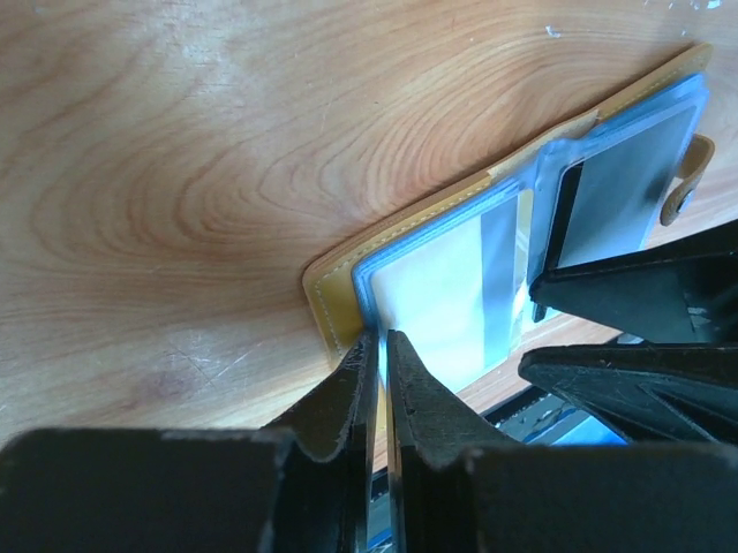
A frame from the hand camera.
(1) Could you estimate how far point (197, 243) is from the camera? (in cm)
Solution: Approximately 9.9 cm.
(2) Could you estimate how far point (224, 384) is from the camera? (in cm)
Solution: Approximately 13.0 cm.
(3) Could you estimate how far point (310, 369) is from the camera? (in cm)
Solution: Approximately 15.0 cm.
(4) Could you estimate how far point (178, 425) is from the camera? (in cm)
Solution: Approximately 13.0 cm.
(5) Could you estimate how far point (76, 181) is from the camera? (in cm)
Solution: Approximately 7.9 cm.
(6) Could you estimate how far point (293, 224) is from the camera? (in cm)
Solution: Approximately 11.0 cm.
